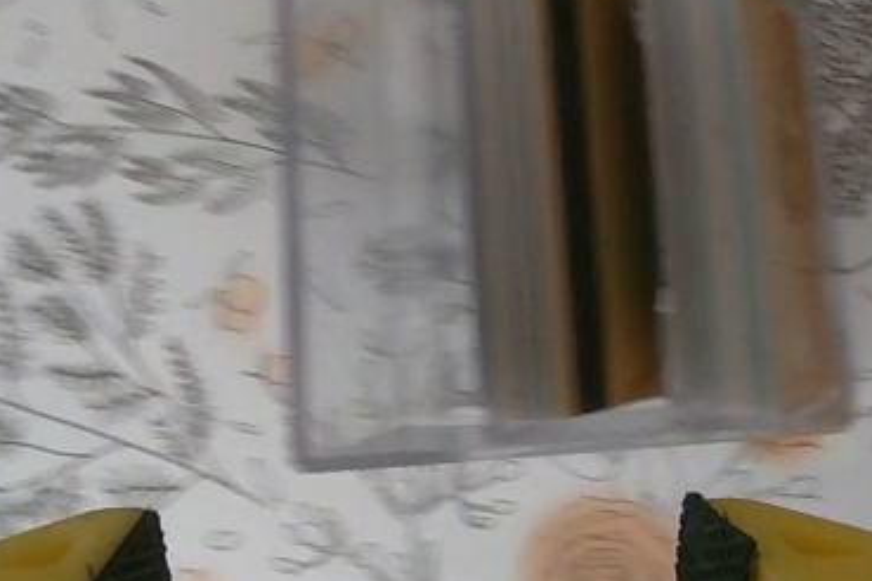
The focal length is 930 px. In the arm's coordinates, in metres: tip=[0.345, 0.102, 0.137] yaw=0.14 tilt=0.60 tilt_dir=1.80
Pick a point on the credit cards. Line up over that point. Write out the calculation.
Credit cards: at (719, 185)
Spot straight below the gripper: (454, 433)
Offset right in the picture ≈ 0.050 m
Offset up in the picture ≈ 0.047 m
Picture right, in the arm's axes = (cos(yaw), sin(yaw)) = (cos(0.14), sin(0.14)) = (0.990, 0.140)
Picture up, in the arm's axes = (-sin(yaw), cos(yaw)) = (-0.140, 0.990)
Move = offset right · picture right + offset up · picture up = 0.050 · (0.990, 0.140) + 0.047 · (-0.140, 0.990) = (0.043, 0.054) m
Goal = tip + move = (0.345, 0.102) + (0.043, 0.054) = (0.388, 0.156) m
Distance to move = √(0.043² + 0.054²) = 0.069 m
Lined up to begin with (within 0.02 m)? 0.069 ≥ 0.02, so no
